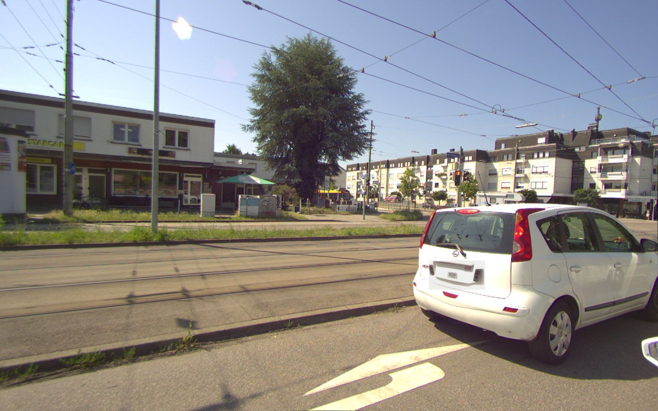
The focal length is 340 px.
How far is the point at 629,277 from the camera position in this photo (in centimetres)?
414

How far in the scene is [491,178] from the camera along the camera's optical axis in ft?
236

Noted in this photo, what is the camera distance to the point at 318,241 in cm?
1125

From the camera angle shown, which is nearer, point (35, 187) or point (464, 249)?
point (464, 249)

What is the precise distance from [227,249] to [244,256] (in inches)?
43.3

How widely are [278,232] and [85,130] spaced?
62.5ft

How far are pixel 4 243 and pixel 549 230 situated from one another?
1078cm

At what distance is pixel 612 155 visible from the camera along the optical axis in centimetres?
5731

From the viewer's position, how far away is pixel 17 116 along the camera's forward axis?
20.9 meters

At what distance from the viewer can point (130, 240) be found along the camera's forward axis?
9126 millimetres

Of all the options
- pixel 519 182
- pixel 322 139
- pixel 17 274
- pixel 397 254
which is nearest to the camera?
pixel 17 274

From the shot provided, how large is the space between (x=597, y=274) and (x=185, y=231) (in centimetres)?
1002

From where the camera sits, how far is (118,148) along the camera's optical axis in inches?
927

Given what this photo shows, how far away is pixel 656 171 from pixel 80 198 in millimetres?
80561

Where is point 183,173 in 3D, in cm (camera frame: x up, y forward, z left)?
(316, 3205, 1402)

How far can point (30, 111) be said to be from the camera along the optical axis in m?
21.2

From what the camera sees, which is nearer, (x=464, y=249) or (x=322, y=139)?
(x=464, y=249)

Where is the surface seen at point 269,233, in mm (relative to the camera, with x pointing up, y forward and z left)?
(-825, 11492, 2106)

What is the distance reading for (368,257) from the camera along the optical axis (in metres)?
8.68

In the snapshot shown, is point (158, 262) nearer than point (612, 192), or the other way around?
point (158, 262)

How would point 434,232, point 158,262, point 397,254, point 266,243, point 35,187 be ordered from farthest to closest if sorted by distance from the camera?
1. point 35,187
2. point 266,243
3. point 397,254
4. point 158,262
5. point 434,232

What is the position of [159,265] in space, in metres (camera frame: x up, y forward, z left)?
(-1.12, 6.80, 3.46)

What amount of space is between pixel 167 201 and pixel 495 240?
2285 cm
